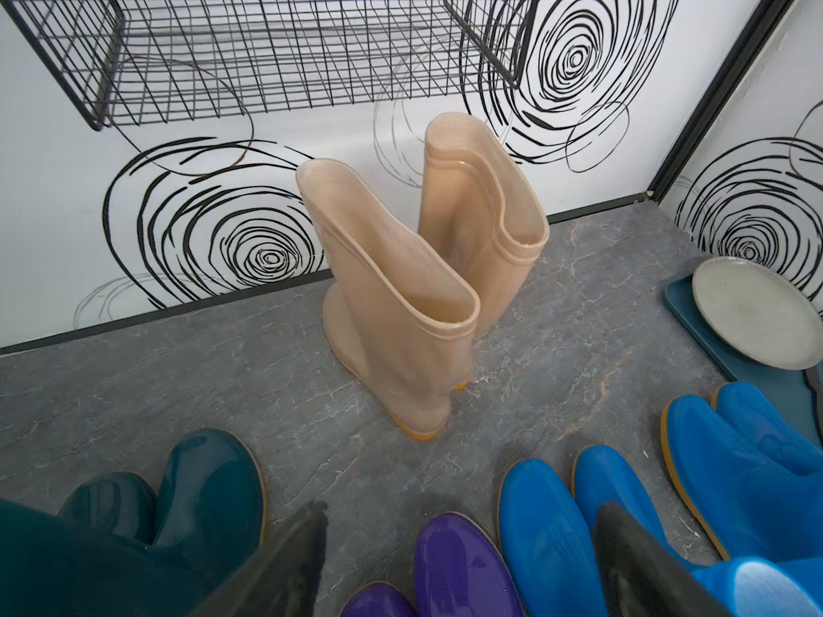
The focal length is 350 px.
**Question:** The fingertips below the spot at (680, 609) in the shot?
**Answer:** No.

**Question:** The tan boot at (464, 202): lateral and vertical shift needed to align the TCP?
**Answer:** The move is 1mm to the right and 34mm up.

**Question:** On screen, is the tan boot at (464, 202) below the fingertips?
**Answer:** No.

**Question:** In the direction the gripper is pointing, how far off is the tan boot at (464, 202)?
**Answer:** That'd be 244mm.

